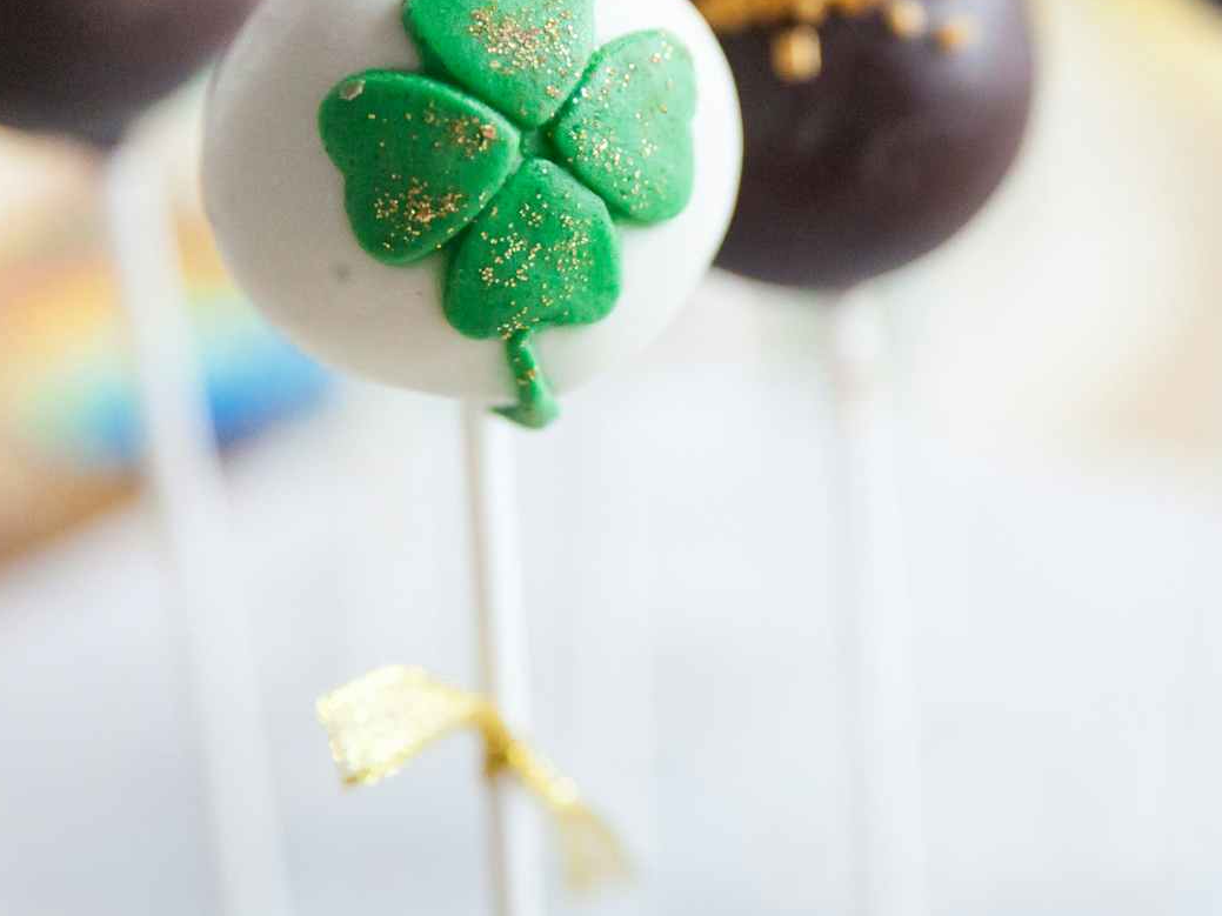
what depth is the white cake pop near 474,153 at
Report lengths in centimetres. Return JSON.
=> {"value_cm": 25.9}
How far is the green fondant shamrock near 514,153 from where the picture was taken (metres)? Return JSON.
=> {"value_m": 0.260}
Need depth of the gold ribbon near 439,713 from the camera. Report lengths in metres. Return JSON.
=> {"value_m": 0.272}
